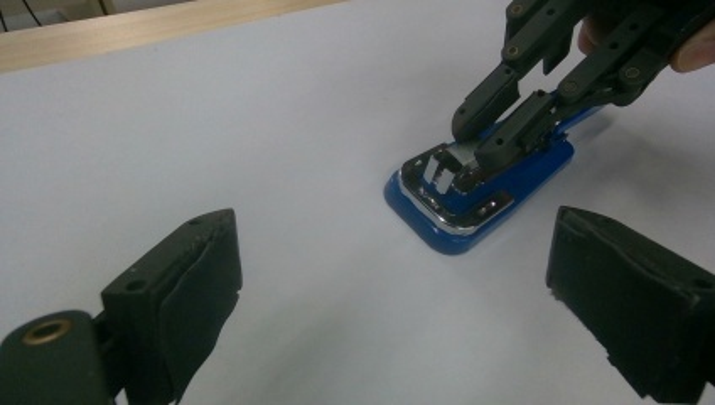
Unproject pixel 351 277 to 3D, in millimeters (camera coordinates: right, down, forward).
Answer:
(-3, 35, 173)

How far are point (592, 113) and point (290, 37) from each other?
0.25 metres

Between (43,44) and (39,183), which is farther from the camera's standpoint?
(43,44)

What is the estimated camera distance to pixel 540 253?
0.643 ft

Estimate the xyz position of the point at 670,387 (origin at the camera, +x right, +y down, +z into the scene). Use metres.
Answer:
(0.052, 0.031, 0.061)

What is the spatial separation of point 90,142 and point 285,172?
0.11m

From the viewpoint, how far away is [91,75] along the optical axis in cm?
24.0

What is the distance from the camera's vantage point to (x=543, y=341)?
165 mm

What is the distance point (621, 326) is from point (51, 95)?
29.7 cm

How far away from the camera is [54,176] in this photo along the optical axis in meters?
0.19

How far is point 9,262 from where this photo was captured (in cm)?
15.6

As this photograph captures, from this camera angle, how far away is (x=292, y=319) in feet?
0.51

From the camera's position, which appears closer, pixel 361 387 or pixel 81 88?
pixel 361 387

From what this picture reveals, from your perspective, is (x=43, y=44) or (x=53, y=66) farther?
(x=43, y=44)

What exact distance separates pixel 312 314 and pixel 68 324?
4.15 inches

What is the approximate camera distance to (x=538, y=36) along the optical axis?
171 millimetres

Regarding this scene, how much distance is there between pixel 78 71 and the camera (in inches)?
9.47
